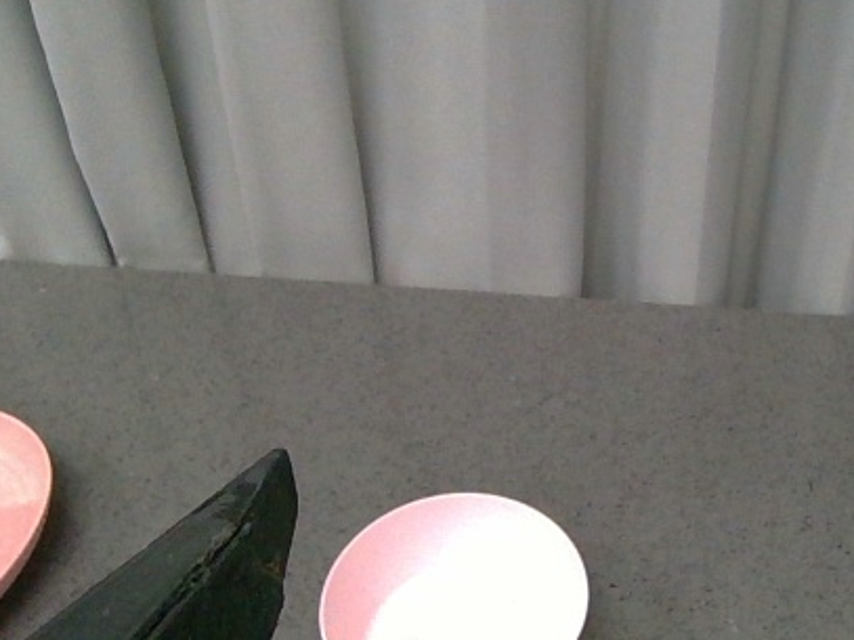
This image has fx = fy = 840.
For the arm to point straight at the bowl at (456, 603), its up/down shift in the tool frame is 0.29 m down.
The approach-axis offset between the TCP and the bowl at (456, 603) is 0.22 m.
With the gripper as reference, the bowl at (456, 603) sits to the left.
